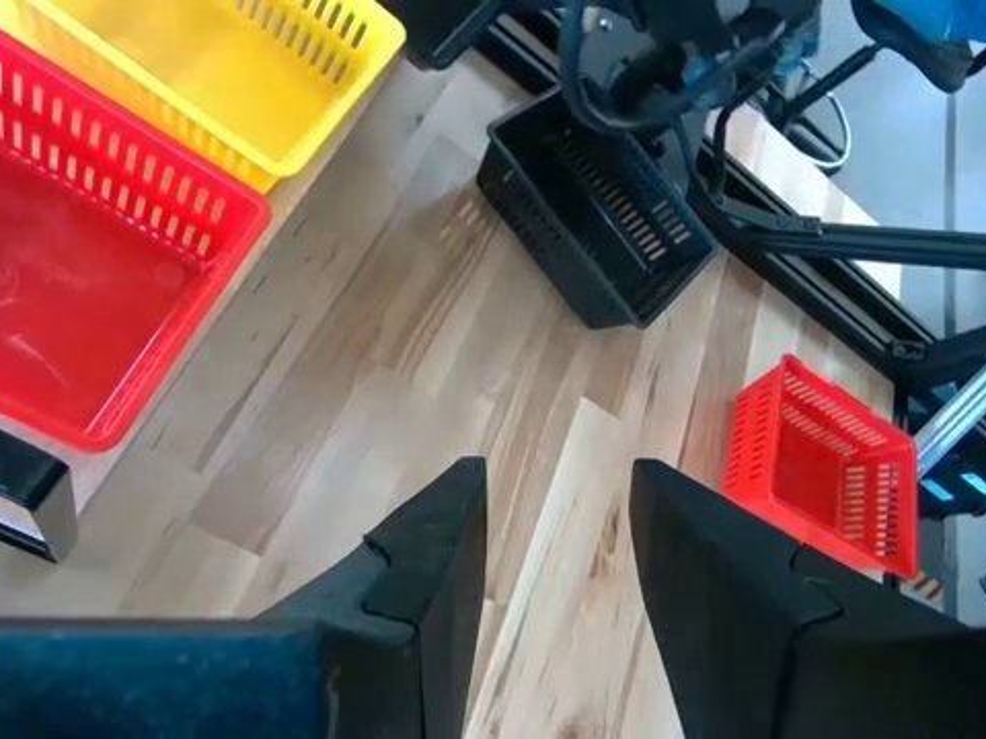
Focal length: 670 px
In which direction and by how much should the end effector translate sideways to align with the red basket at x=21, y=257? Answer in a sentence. The lateral move that lines the hand up with the red basket at x=21, y=257 is 222 millimetres left.
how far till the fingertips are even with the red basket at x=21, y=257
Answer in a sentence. The along-axis distance from the fingertips to the red basket at x=21, y=257 works out to 187 millimetres.
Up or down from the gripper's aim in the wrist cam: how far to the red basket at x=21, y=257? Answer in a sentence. The vertical component of the red basket at x=21, y=257's offset from the gripper axis, in the wrist image, is 6 millimetres up.
